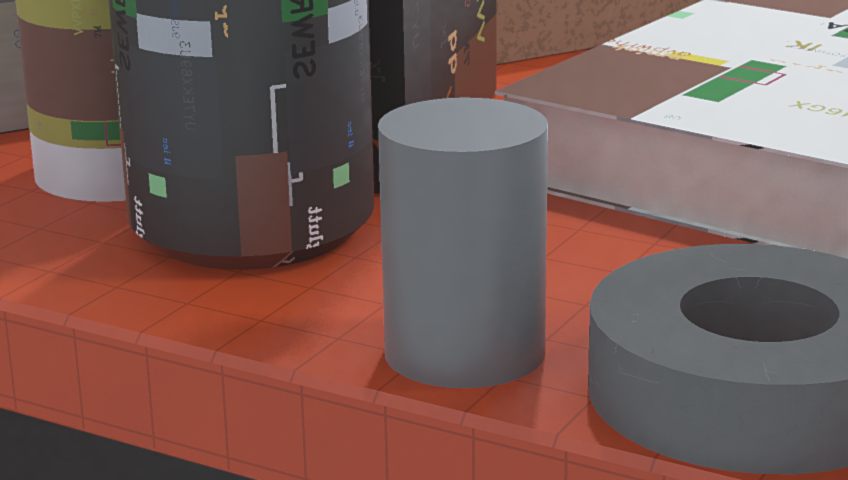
**Question:** Need the cylinder at column 464, row 240's length. Answer in a sentence.
**Answer:** The true length of the cylinder at column 464, row 240, not its pixel size, is 6.2 cm.

**Question:** What's the z-distance of the cylinder at column 464, row 240 from the camera? Answer in a sentence.
**Answer:** From where the picture was taken, the cylinder at column 464, row 240 is about 35.9 cm away.

**Question:** Edge to edge, how wide is the cylinder at column 464, row 240? Answer in a sentence.
**Answer:** In reality, the cylinder at column 464, row 240 is 3.4 cm wide.

**Question:** Estimate depth: the roll of tape. Answer in a sentence.
**Answer:** The camera is separated from the roll of tape by 33.2 cm.

